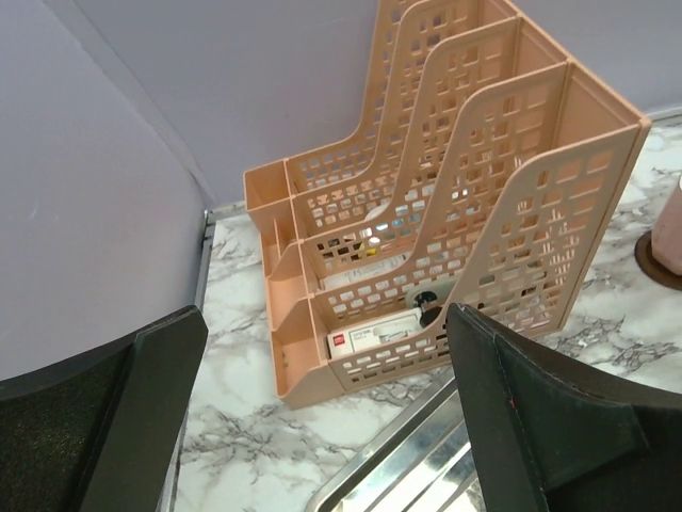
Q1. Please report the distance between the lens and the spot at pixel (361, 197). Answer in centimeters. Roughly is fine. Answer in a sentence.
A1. The camera sees the spot at pixel (361, 197) at a depth of 58 centimeters.

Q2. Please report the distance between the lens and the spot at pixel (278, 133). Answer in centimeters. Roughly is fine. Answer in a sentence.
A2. The camera sees the spot at pixel (278, 133) at a depth of 62 centimeters.

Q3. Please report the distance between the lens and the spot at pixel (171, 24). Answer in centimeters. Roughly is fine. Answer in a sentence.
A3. The camera sees the spot at pixel (171, 24) at a depth of 49 centimeters.

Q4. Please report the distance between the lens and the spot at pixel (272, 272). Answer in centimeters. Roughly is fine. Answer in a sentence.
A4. The camera sees the spot at pixel (272, 272) at a depth of 58 centimeters.

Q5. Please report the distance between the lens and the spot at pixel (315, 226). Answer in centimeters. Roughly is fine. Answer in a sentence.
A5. The camera sees the spot at pixel (315, 226) at a depth of 60 centimeters.

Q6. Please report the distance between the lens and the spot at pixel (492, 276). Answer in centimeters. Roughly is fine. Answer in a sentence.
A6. The camera sees the spot at pixel (492, 276) at a depth of 35 centimeters.

